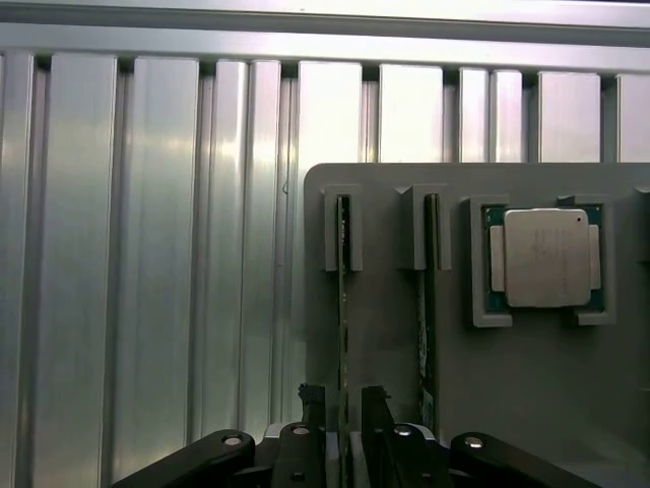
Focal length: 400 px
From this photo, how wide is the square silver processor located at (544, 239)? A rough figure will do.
approximately 38 millimetres
